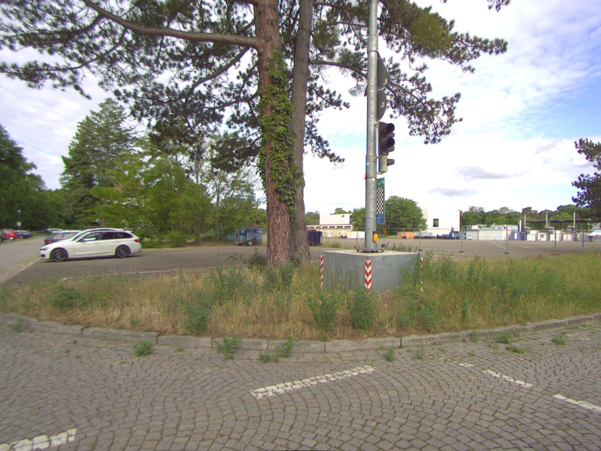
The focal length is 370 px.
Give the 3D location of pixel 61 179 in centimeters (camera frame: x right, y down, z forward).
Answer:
(-5041, -934, 7851)

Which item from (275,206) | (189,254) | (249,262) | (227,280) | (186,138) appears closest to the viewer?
(227,280)

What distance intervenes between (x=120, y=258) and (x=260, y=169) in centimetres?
1100

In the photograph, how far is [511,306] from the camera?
6.70 metres

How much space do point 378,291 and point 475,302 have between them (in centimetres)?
177

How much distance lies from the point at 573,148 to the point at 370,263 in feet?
136

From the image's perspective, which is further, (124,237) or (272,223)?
(124,237)

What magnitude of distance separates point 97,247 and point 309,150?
11.9 metres

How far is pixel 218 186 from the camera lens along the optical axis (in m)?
32.6

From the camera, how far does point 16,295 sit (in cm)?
704

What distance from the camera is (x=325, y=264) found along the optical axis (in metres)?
6.25

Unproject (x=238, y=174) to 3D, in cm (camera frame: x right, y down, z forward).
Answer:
(-539, -426, 3216)

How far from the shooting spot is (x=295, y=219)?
35.2 ft

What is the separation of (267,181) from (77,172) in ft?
279

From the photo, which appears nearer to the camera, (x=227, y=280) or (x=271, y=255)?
(x=227, y=280)

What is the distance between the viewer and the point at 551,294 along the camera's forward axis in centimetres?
733

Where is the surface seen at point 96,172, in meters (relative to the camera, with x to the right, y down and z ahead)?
(-42.95, -10.67, 78.27)

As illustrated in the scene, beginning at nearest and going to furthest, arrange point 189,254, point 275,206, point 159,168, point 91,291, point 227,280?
point 227,280
point 91,291
point 275,206
point 189,254
point 159,168

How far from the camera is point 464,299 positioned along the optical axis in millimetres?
6429

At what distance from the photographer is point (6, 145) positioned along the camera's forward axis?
263 ft

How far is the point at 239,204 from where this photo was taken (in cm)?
3102

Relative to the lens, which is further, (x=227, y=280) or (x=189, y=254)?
(x=189, y=254)

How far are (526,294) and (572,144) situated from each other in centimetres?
3944
